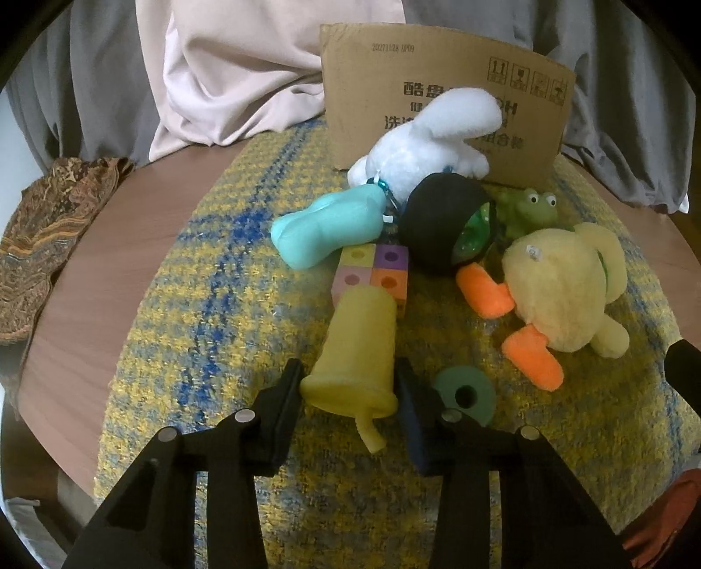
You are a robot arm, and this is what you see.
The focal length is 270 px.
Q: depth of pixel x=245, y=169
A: 279 mm
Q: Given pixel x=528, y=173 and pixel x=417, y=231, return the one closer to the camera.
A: Pixel x=417, y=231
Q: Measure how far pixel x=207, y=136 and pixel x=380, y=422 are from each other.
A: 457 mm
